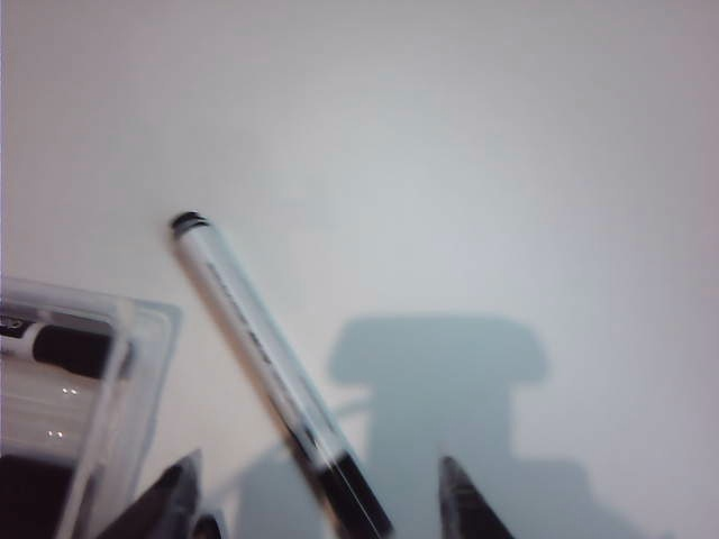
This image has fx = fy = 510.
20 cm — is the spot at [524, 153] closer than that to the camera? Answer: No.
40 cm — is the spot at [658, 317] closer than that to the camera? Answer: Yes.
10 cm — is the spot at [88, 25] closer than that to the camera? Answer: No.
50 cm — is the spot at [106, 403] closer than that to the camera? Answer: Yes.
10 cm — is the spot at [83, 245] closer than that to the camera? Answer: No.
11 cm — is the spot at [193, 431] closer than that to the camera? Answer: No.
